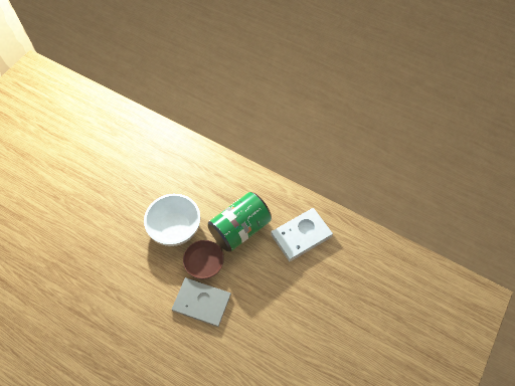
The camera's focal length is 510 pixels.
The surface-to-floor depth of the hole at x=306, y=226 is 13 mm.
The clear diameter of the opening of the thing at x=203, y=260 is 77 mm.
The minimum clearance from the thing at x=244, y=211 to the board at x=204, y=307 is 74 mm.
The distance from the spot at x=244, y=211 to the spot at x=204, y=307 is 195 mm.
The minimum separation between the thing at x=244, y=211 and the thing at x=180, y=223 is 17 mm.
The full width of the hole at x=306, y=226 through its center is 35 mm.
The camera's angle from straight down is 29°.
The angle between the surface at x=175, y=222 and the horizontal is 0°.
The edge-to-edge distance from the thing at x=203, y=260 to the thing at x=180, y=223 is 9 mm.
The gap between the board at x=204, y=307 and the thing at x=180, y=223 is 65 mm.
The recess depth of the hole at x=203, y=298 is 3 mm.
